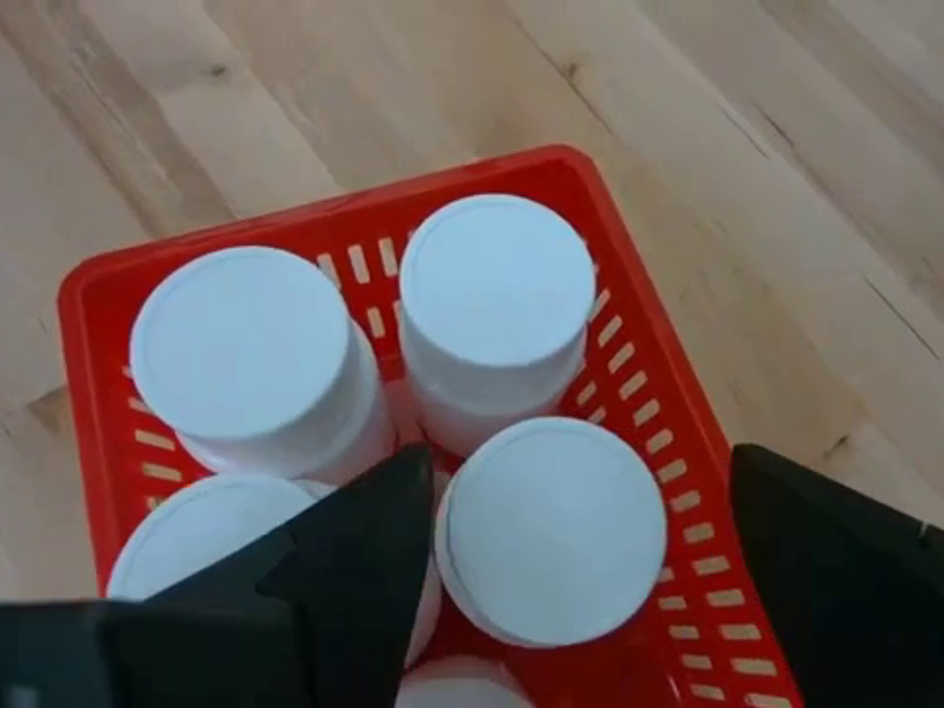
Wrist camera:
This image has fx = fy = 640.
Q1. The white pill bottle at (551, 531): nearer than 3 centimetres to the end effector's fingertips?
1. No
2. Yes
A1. 2.

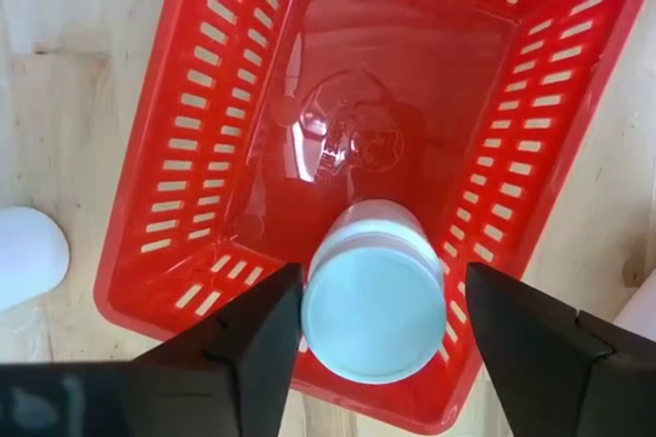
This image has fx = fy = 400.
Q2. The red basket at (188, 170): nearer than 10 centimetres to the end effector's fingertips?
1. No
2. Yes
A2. 2.

